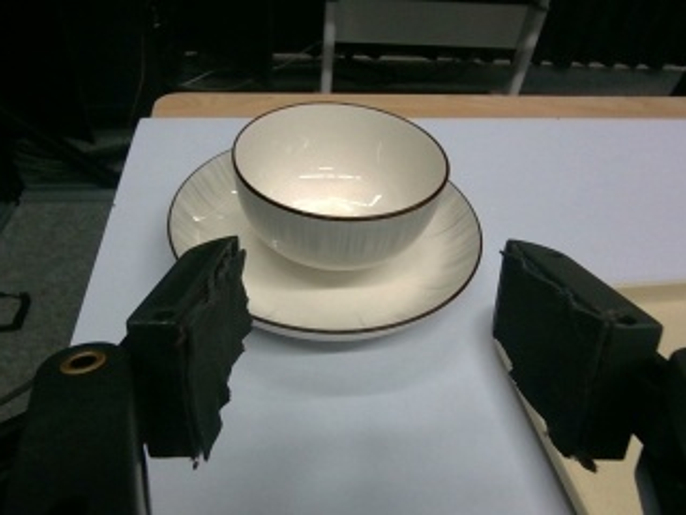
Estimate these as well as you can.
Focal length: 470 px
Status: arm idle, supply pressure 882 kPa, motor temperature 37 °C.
> Which of these is closer to the viewer: the bowl at pixel 339,181 or point 140,95?
The bowl at pixel 339,181
> depth from camera for point 547,31
83.8 inches
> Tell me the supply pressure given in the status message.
The supply pressure is 882 kPa.
> Where along the depth axis is point 408,76, counting from the camera?
79.9 inches
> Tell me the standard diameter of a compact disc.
A standard compact disc is 12 centimetres across.
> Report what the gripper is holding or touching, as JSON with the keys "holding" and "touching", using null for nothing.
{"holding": null, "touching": null}
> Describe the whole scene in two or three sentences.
A cream bowl with a dark brown rim sits on a matching plate on a white-topped table. Two dark gripper fingers with worn edges reach in from the left and right, and part of a cream, tray-like object shows at the right. Behind the table, the background is mostly dark, with a pale framed structure near the top.
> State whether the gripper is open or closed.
It is open.
